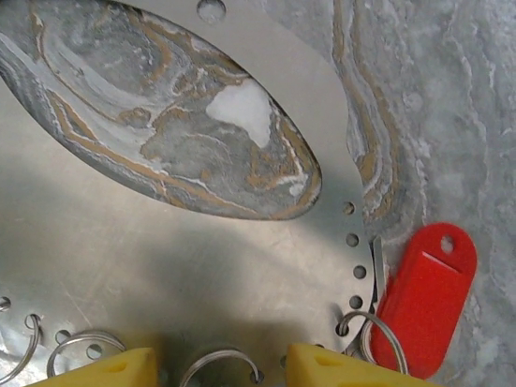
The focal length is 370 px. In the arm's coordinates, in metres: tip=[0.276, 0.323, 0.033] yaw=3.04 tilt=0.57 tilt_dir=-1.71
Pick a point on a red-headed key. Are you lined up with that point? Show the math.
Red-headed key: pixel (420, 306)
Spot straight below the gripper: (220, 352)
Gap right in the image ≈ 0.058 m
Gap up in the image ≈ 0.012 m
Image right, in the arm's axes = (cos(yaw), sin(yaw)) = (cos(3.04), sin(3.04)) = (-0.995, 0.101)
Image up, in the arm's axes = (-sin(yaw), cos(yaw)) = (-0.101, -0.995)
Move = gap right × image right + gap up × image up = 0.058 × (-0.995, 0.101) + 0.012 × (-0.101, -0.995) = (-0.059, -0.006) m
Goal = tip + move = (0.276, 0.323) + (-0.059, -0.006) = (0.217, 0.317) m
Distance to move = √((-0.059)² + (-0.006)²) = 0.059 m
Lined up (within 0.02 m)? 0.059 ≥ 0.02, so no
